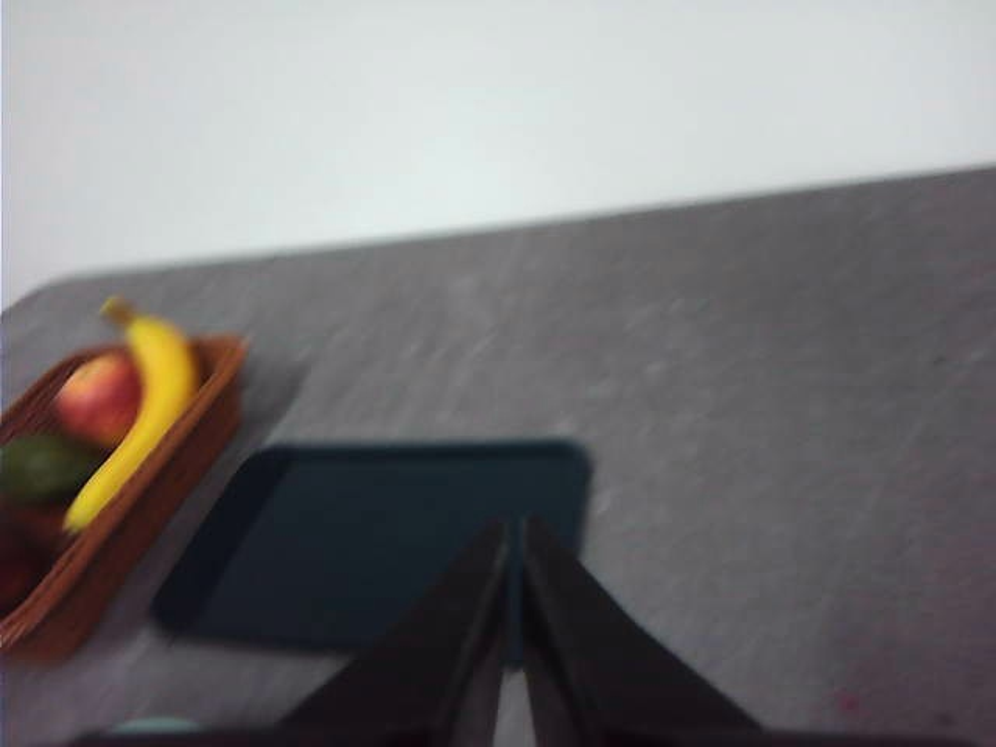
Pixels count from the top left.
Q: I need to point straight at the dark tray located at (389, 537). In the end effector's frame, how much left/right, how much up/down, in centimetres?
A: 7.8 cm to the left, 19.1 cm down.
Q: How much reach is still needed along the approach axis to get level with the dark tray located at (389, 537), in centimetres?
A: Approx. 27.8 cm.
